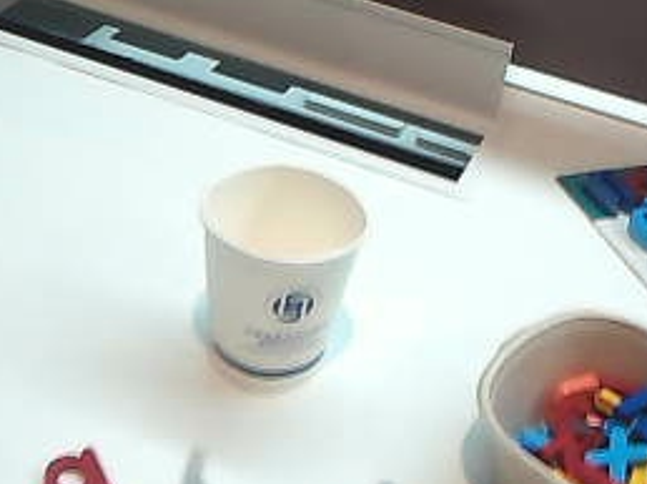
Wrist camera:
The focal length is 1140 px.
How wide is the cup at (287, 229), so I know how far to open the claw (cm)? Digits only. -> 6.1
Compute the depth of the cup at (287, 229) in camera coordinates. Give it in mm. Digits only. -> 535
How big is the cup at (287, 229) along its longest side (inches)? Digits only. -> 3.7
